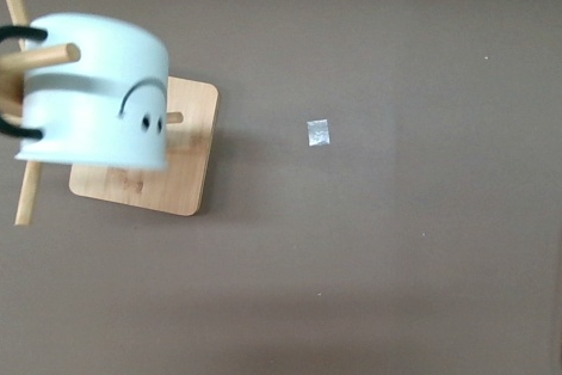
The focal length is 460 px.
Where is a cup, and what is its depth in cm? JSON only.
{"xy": [94, 111], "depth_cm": 27.7}
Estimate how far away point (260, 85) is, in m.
0.554
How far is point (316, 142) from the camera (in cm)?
55.5
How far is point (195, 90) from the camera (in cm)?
55.1
